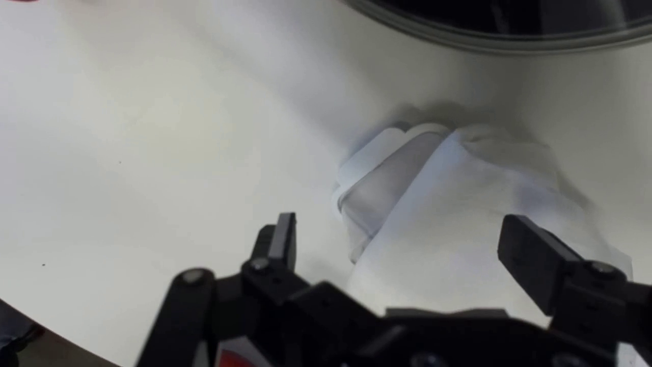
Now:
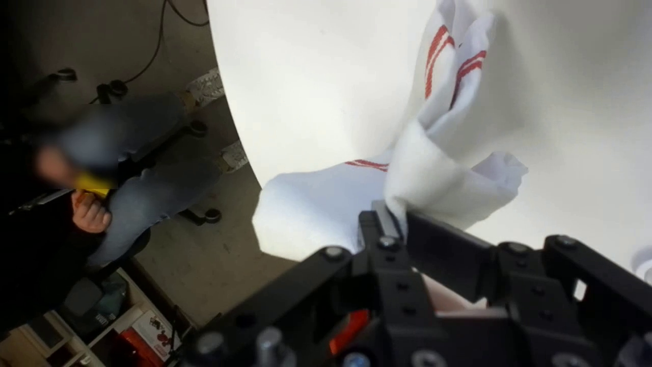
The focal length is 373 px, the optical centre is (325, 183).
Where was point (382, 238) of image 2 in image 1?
on the gripper
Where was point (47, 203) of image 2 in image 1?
out of view
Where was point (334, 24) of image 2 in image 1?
out of view
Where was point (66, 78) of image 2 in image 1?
out of view
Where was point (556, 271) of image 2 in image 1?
on the gripper
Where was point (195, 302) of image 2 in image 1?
out of view
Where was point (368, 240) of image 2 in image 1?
on the gripper
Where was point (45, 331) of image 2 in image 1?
out of view
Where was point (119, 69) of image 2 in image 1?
out of view
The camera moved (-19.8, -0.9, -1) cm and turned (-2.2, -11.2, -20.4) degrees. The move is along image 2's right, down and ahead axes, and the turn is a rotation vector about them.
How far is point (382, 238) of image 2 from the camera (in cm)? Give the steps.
Same point in image 1: it moves with the camera, so can't triangulate
Depth ≈ 13.0 cm
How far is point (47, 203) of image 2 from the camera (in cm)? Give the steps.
Same point in image 1: out of view, so can't triangulate
Depth ≈ 97.1 cm
